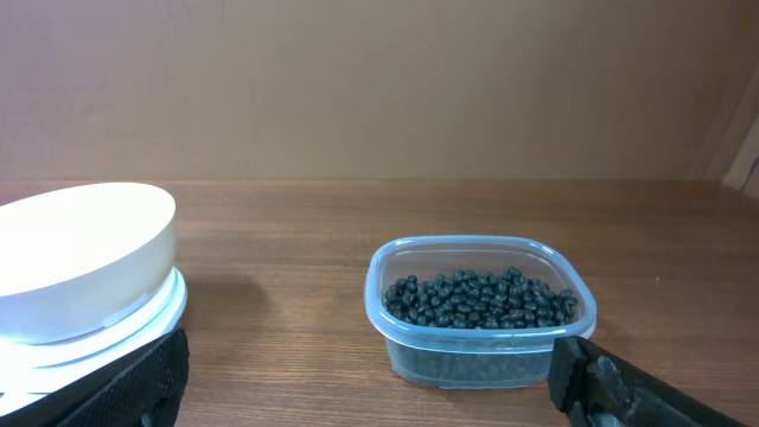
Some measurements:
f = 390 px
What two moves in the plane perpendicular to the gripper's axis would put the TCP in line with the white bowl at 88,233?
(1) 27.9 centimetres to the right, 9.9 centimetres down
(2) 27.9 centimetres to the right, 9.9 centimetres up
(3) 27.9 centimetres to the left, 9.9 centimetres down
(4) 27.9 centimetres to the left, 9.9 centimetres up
(3) 27.9 centimetres to the left, 9.9 centimetres down
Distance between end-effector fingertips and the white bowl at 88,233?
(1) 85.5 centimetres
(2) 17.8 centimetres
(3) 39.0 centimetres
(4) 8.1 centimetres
(3) 39.0 centimetres
